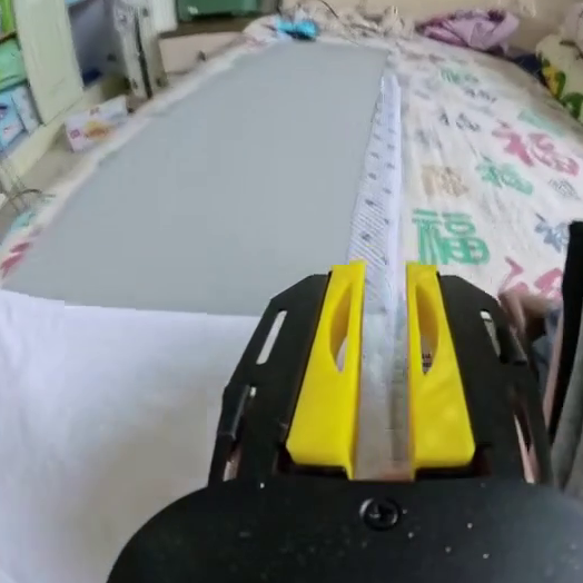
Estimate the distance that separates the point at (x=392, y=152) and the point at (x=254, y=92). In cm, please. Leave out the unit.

42.3

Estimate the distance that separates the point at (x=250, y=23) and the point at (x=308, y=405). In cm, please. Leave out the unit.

195.8

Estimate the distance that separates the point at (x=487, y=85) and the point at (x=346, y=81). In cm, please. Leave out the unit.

55.6

